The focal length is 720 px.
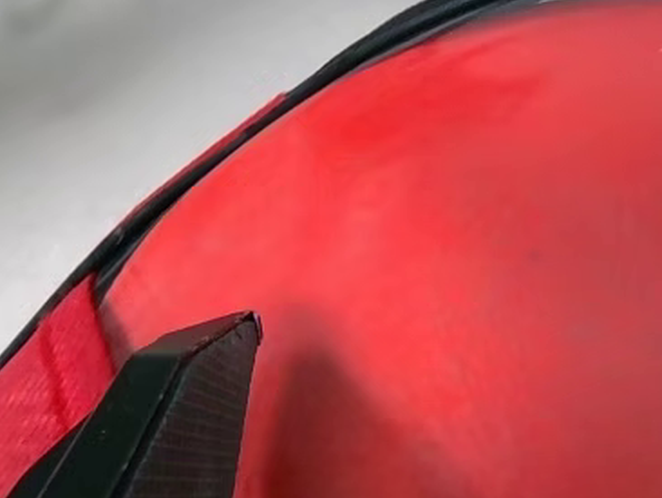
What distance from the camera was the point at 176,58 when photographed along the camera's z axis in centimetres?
21.3

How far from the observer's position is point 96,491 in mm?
64

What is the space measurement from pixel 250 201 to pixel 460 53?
1.82 inches

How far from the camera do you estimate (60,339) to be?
5.04 inches

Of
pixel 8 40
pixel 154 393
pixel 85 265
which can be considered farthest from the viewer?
pixel 8 40

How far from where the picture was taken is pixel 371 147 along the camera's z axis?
4.88 inches

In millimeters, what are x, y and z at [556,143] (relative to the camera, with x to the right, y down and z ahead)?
(37, -17, 116)

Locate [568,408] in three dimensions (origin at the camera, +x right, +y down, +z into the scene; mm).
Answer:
(33, 22, 96)

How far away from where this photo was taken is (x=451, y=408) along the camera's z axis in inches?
3.94

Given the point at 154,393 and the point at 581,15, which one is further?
the point at 581,15

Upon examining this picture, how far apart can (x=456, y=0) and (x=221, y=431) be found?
0.109 meters

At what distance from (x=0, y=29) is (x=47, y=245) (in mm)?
96

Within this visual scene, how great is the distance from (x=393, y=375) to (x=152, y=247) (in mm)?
59

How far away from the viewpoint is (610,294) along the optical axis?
0.336 feet

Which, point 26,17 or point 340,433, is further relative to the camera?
point 26,17

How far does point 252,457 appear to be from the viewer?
0.104m

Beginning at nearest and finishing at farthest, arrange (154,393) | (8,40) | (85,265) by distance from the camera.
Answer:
(154,393) < (85,265) < (8,40)

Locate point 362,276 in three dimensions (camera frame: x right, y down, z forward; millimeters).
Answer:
(5, 4, 113)

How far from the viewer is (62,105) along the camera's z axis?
21.4 centimetres

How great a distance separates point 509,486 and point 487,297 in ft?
0.091

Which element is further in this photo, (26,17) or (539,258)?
(26,17)

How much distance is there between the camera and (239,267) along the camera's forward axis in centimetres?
12.0

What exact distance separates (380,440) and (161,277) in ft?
0.162
